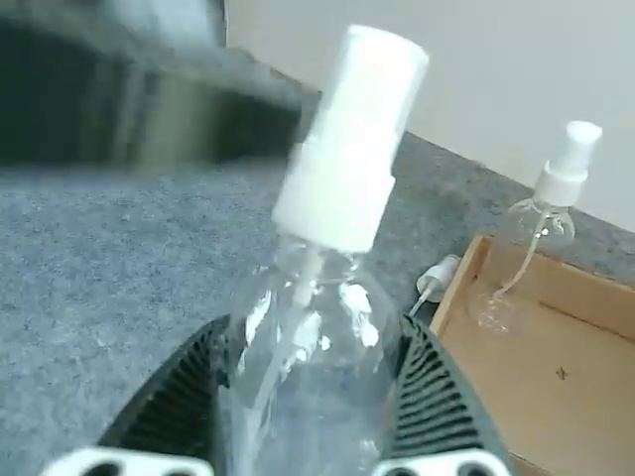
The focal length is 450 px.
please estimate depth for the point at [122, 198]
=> 39.9 centimeters
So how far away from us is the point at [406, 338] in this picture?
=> 11.3 centimeters
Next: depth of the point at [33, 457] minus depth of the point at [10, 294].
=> -8.0 centimeters
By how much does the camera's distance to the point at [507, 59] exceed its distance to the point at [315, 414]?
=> 31.5 centimeters
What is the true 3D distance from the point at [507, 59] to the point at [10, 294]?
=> 45.6 centimeters
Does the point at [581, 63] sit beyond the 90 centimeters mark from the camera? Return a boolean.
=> False
